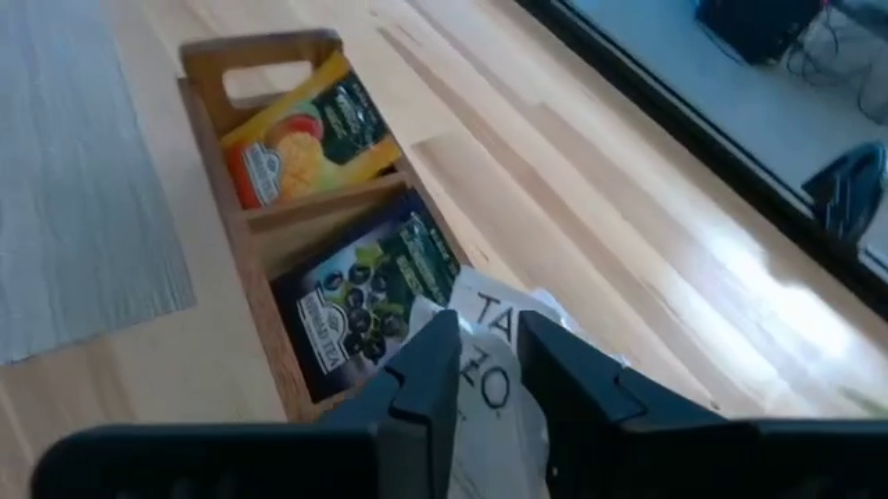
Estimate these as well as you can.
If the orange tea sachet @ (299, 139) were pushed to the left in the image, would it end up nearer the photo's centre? No
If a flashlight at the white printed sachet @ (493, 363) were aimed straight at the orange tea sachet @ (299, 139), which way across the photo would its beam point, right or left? Left
